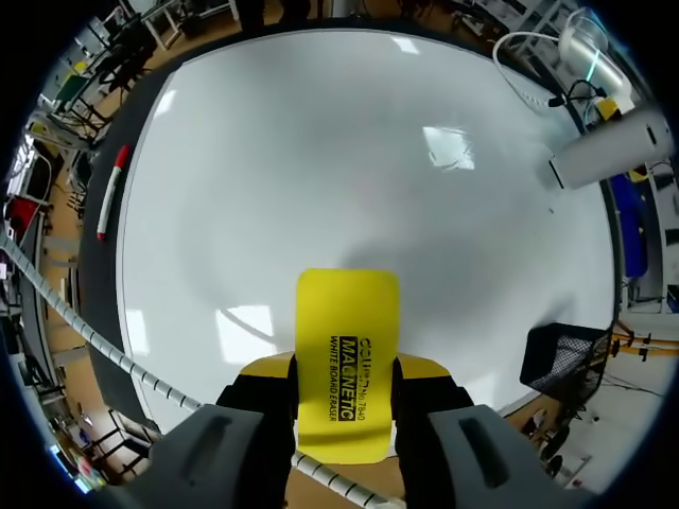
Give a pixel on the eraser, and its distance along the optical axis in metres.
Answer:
(346, 360), 0.091 metres

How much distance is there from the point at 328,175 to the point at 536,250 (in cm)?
25.0

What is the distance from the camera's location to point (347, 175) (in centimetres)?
18.7

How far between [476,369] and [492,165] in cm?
22.3

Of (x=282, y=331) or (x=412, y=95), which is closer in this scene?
(x=282, y=331)

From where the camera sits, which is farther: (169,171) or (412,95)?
(412,95)

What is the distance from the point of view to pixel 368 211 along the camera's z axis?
18.5 centimetres

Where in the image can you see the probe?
(611,150)

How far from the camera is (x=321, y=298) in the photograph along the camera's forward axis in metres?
0.099

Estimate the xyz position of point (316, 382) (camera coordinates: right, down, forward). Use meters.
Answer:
(-0.012, 0.053, 0.086)

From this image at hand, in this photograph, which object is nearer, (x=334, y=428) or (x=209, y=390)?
(x=334, y=428)

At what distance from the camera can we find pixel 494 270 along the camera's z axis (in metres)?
0.187

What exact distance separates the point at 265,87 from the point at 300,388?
0.291 meters

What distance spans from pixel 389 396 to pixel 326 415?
0.030 metres

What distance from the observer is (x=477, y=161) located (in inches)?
7.79

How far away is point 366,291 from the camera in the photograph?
0.101 metres

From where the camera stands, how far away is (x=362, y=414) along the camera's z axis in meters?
0.083

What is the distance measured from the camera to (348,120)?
19.3 centimetres

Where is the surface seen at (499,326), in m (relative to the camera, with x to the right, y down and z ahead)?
(0.159, 0.068, 0.183)
